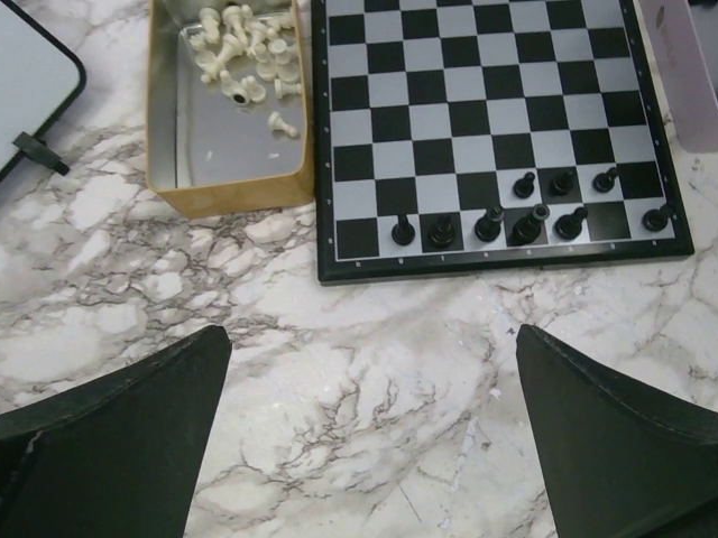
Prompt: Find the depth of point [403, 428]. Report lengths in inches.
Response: Depth: 13.5 inches.

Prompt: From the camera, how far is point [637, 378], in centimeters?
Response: 33.7 centimeters from the camera.

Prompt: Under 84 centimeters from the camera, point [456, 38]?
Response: Yes

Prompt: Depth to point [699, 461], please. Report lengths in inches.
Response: Around 2.3 inches.

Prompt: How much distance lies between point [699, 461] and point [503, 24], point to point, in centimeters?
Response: My estimate is 42.9 centimeters.

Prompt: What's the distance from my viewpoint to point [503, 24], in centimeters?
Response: 40.8 centimeters.

